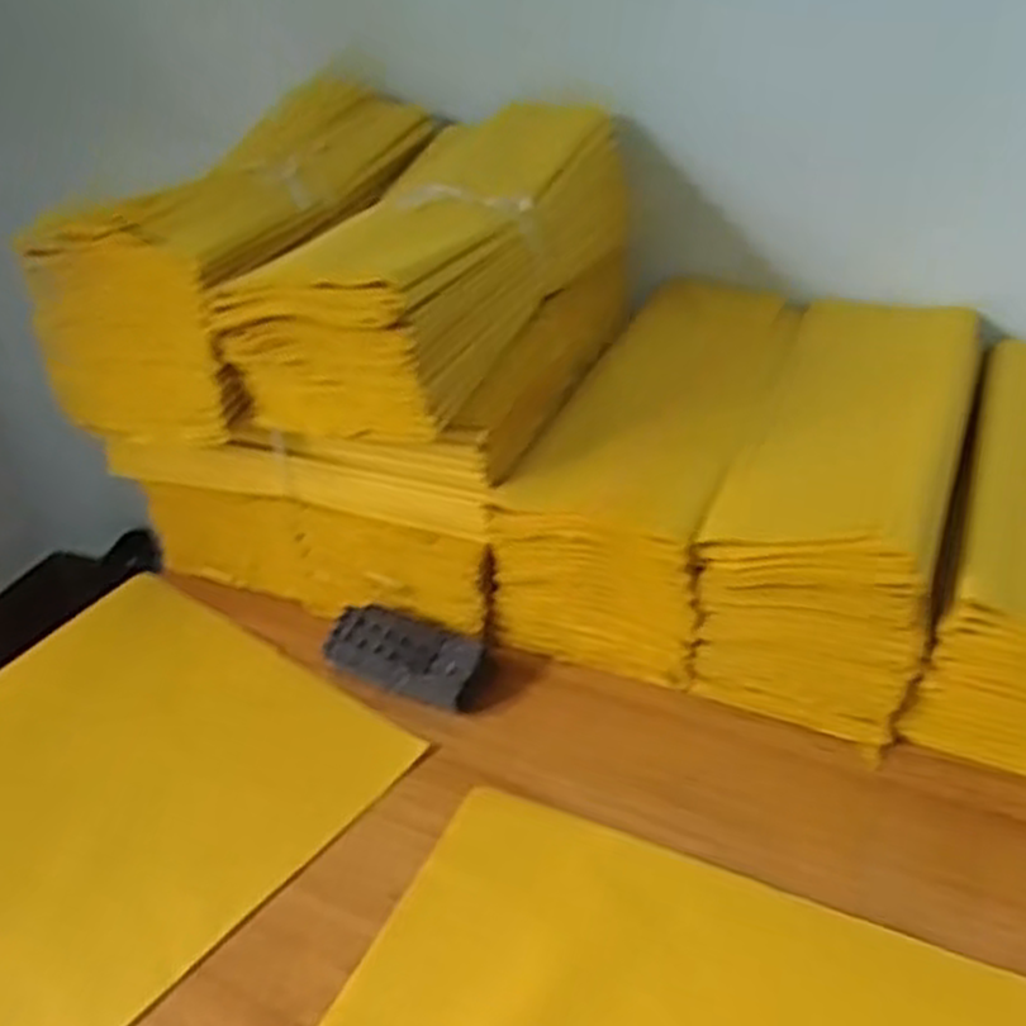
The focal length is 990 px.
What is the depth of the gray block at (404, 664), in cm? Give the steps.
Endpoints: (333, 626), (476, 680)
True size: about 10.0 cm
Size in pixels = sqrt((476 - 333)^2 + (680 - 626)^2) = 153 px
Distance = focal length * true size / size in pixels = 990 * 10.0 / 153 = 64.7 cm
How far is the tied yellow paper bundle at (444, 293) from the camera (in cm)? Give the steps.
Endpoints: (251, 410), (618, 154)
True size: about 30.4 cm
Size in pixels = sqrt((618 - 251)^2 + (410 - 154)^2) = 447 px
Distance = focal length * true size / size in pixels = 990 * 30.4 / 447 = 67.3 cm
